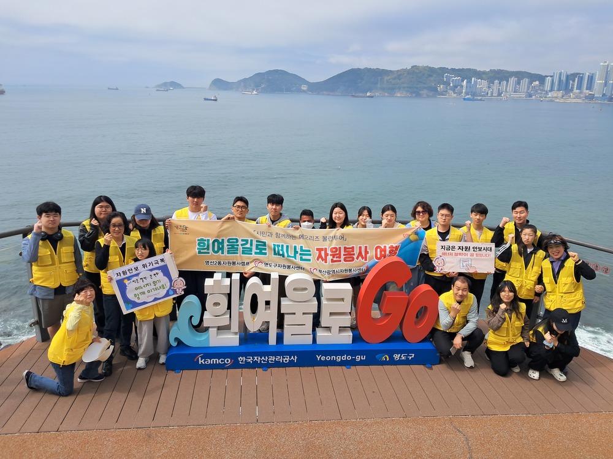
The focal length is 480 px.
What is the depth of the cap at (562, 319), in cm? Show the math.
Edge pixels: (555, 309), (570, 331)
Real span: about 27.5 cm
Span in the image = sqrt((570 - 555)^2 + (331 - 309)^2) = 27 px
Depth = focal length * real span / span in the image = 480 * 27.5 / 27 = 488.9 cm
